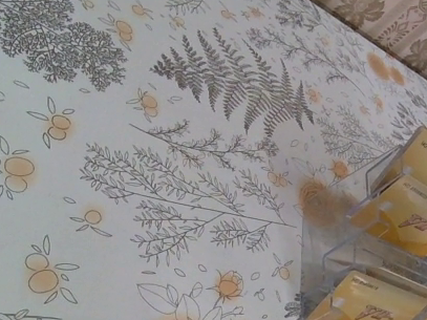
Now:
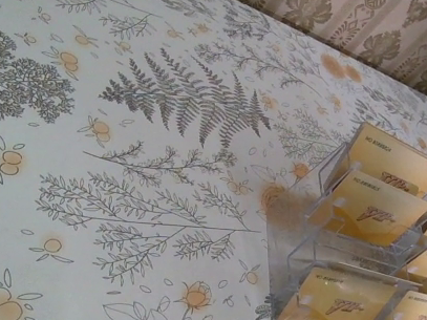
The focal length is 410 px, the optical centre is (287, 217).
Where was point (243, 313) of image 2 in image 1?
[273, 308]
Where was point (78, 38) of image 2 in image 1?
[134, 8]
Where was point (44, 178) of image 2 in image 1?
[90, 147]
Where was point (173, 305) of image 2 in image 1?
[205, 292]
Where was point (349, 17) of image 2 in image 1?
[401, 18]
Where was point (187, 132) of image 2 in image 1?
[232, 116]
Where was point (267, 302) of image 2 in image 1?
[296, 300]
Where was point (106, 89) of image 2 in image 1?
[157, 63]
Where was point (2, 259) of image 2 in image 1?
[43, 225]
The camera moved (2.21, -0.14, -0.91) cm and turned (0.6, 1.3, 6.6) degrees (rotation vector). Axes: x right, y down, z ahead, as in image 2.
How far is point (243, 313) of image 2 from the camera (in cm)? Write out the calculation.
In image 1: (273, 308)
Lens distortion: small
Corrected for the turn = (273, 308) rotated by (-0.6, -1.3, -6.6) degrees = (274, 314)
Shift in x = 274 − 243 = 31 px
Pixels from centre = 274 − 287 = -13 px
Depth = (focal length × move right − pixels from centre × move ahead) ÷ shift = (410 × 2.21 − (-13) × (-0.91)) ÷ 31 = (906.1 − 11.83) ÷ 31 = 894.27 ÷ 31 = 28.8 cm
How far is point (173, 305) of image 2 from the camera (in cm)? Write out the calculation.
In image 1: (205, 292)
Lens distortion: small
Corrected for the turn = (205, 292) rotated by (-0.6, -1.3, -6.6) degrees = (205, 306)
Shift in x = 205 − 173 = 32 px
Pixels from centre = 205 − 287 = -82 px
Depth = (focal length × move right − pixels from centre × move ahead) ÷ shift = (410 × 2.21 − (-82) × (-0.91)) ÷ 32 = (906.1 − 74.62) ÷ 32 = 831.48 ÷ 32 = 26.0 cm
